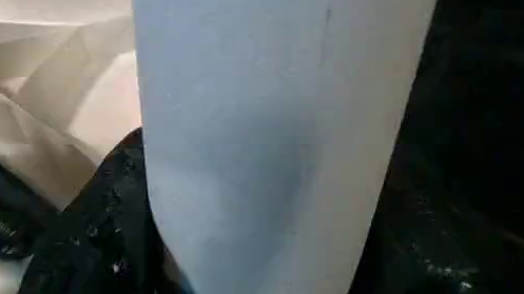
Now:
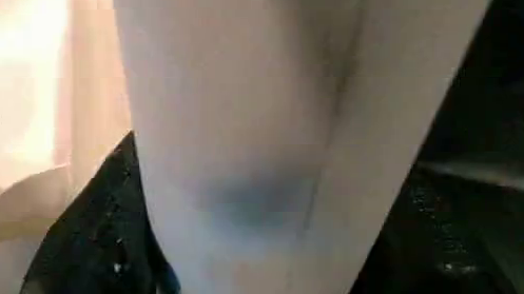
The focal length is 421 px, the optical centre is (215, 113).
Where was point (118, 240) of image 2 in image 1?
on the gripper
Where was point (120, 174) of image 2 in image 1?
on the gripper
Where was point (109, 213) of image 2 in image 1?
on the gripper
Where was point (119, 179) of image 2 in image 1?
on the gripper
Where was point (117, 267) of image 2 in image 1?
on the gripper
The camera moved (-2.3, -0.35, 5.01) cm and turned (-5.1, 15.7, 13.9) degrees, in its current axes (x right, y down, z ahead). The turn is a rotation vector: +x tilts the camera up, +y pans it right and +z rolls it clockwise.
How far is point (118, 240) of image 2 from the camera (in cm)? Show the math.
Same point in image 1: it moves with the camera, so can't triangulate
Depth ≈ 6.7 cm
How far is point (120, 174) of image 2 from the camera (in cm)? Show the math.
Same point in image 1: it moves with the camera, so can't triangulate
Depth ≈ 7.7 cm
